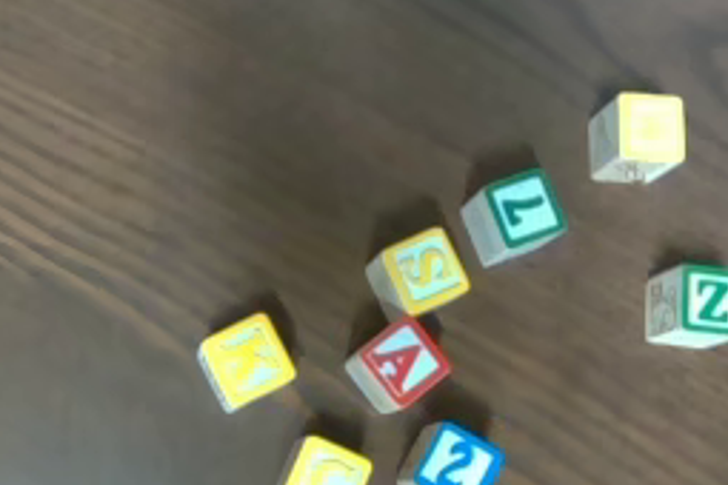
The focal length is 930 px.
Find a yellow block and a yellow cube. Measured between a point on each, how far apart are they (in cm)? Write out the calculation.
Yellow block: at (246, 363), depth ≈ 37.7 cm
Yellow cube: at (324, 483), depth ≈ 37.3 cm
Gap across the image ≈ 5.7 cm
Depth gap = 37.7 - 37.3 = 0.4 cm
Total distance = √(gap across the image² + depth gap²) = √(5.7² + 0.4²) = 5.7 cm
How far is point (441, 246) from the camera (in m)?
0.391
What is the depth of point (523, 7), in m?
0.442
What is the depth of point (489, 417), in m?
0.415
